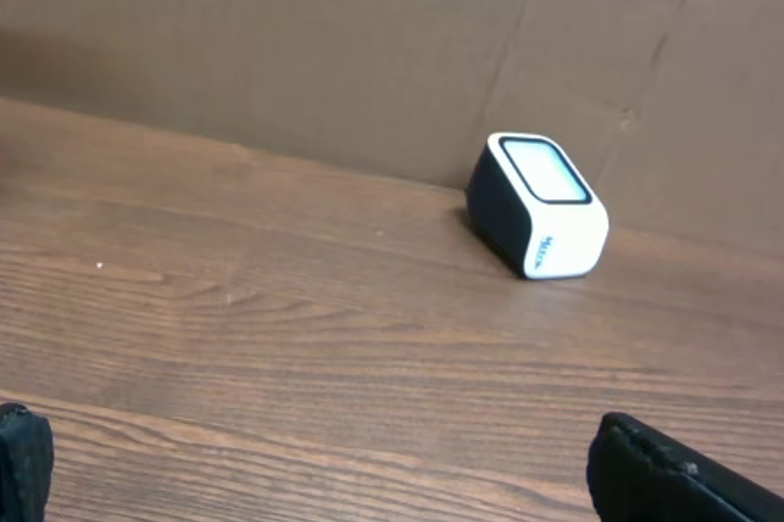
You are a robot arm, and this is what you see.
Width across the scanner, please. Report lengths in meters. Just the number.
0.140

